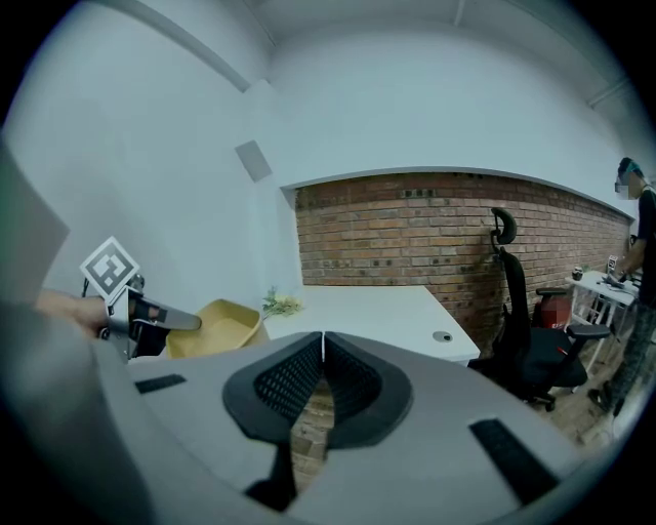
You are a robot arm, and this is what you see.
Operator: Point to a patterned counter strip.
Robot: No patterned counter strip in this image
Operator: Locate any container with one point.
Robot: (213,327)
Operator: What is the distance between the camera and the point at (277,225)?
Robot: 0.858 metres
Operator: In three-dimensional space, how far apart are the point at (299,179) and the point at (427,257)?
Robot: 0.887 metres
